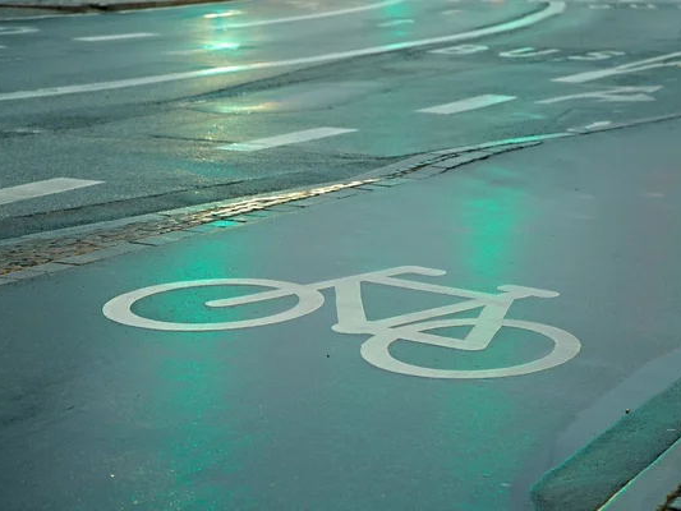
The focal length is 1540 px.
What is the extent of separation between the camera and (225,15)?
31.8 meters

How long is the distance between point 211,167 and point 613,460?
7.66 m

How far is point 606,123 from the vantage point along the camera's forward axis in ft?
51.6

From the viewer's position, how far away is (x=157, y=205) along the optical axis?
36.9ft

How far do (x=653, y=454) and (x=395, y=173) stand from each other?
263 inches

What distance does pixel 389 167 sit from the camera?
41.2ft

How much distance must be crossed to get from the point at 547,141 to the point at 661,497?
9167 mm

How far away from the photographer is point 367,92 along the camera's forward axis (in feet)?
60.5

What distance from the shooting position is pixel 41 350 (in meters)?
7.13

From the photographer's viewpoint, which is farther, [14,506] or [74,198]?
[74,198]

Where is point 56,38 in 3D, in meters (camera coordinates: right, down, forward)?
(-4.73, -3.61, 25.78)

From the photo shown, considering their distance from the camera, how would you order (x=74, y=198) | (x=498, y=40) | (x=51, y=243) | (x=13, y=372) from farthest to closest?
(x=498, y=40) > (x=74, y=198) > (x=51, y=243) > (x=13, y=372)

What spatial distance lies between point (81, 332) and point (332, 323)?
1233 mm

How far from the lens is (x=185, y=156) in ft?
44.2

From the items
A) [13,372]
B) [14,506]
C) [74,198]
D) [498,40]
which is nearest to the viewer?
[14,506]

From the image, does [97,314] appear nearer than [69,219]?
Yes

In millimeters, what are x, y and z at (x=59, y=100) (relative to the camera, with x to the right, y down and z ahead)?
(-3166, -1748, 17422)

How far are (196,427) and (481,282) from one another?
2880 millimetres

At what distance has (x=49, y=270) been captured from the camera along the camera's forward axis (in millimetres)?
8782

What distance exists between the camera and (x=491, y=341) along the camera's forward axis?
7.40 meters

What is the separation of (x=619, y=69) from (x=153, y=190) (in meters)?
11.0

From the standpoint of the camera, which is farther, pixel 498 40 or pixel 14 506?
pixel 498 40

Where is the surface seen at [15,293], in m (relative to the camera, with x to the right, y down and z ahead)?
(-1.72, 0.20, 8.22)
